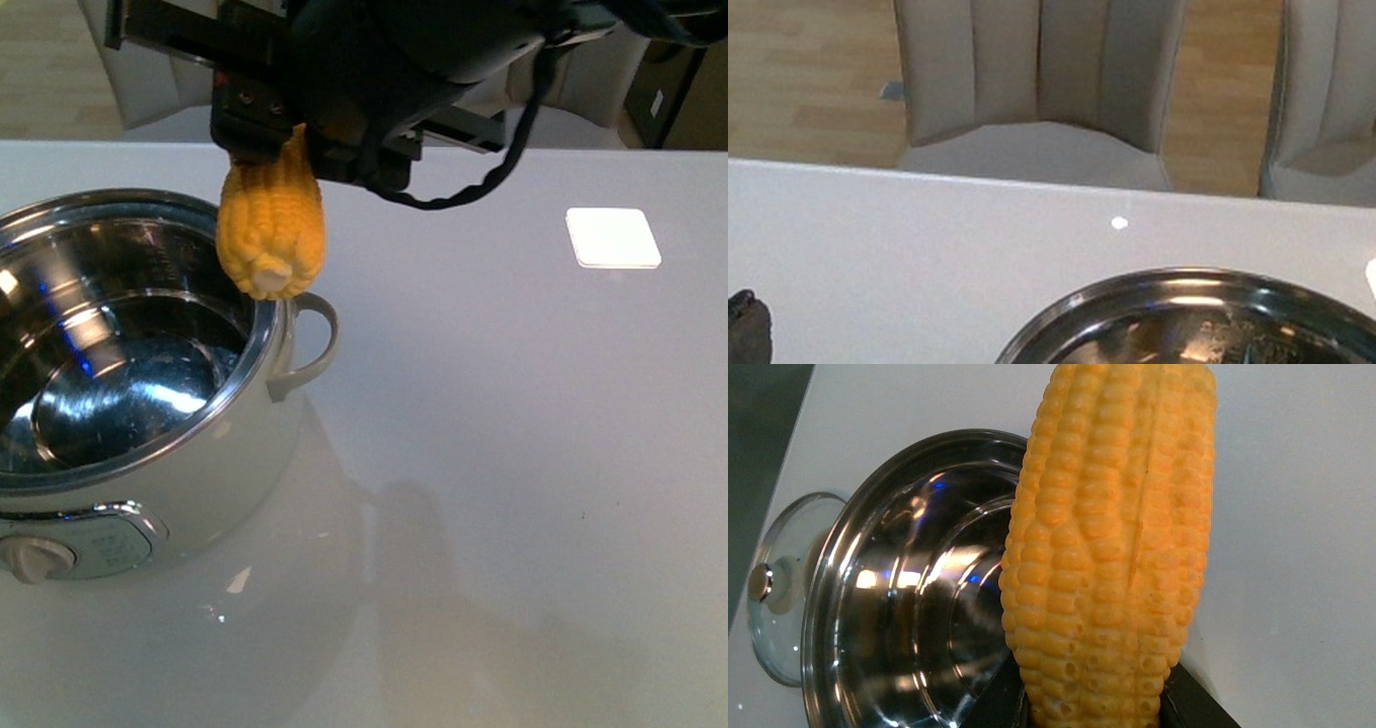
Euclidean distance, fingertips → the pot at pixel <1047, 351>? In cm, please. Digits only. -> 31.8
